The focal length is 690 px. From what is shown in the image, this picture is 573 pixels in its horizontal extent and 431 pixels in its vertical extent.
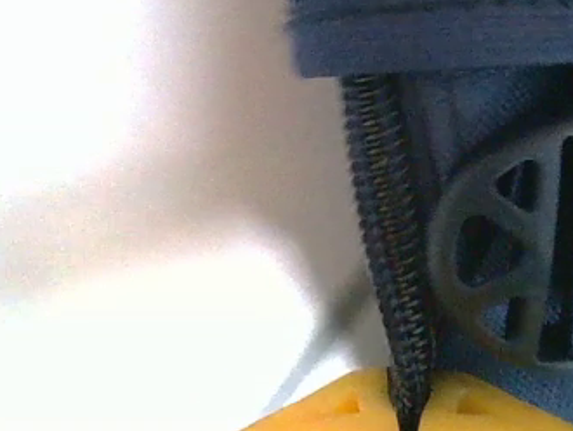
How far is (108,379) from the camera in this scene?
0.115 m

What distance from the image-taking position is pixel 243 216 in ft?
0.390

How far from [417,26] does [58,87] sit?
2.39 inches

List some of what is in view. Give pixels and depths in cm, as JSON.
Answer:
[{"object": "zipper track", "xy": [386, 240], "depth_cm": 7.7}, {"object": "dark round buckle", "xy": [559, 258], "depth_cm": 8.0}]

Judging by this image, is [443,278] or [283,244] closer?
[443,278]

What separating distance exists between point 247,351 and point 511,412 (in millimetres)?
57

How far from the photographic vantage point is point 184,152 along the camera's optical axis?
0.113 m

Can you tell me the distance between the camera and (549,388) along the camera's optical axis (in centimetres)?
8.7

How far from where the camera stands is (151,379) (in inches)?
4.64

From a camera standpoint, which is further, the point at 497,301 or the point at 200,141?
the point at 200,141

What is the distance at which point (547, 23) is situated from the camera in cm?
6.3

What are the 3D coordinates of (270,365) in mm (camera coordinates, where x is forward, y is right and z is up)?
(126, -2, -26)

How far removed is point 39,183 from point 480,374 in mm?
68

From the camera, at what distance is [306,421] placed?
7.8cm

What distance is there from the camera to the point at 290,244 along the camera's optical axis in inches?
4.84

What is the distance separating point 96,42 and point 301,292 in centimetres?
5.4

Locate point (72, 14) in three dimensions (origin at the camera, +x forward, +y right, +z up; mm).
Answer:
(103, -31, 29)

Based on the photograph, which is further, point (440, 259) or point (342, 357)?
point (342, 357)
